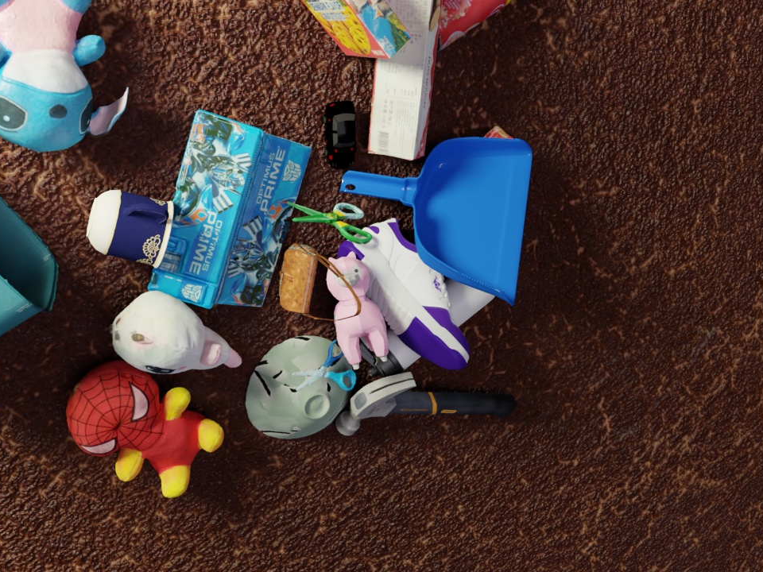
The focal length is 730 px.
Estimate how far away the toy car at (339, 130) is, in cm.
98.5
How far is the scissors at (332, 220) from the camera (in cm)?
100.2
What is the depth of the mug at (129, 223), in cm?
88.8
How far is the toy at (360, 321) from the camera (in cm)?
101.3
